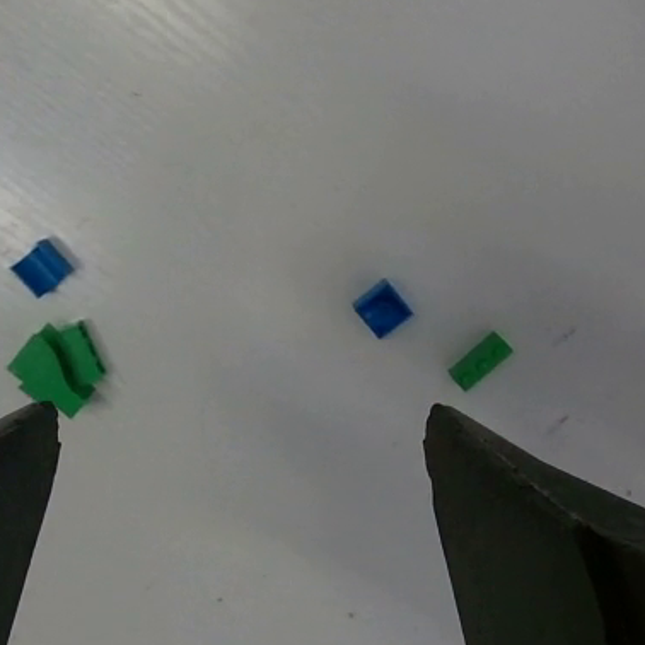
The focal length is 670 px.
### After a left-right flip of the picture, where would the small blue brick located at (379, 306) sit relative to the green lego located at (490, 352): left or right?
right

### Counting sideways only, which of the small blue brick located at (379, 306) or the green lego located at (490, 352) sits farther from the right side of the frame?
the small blue brick

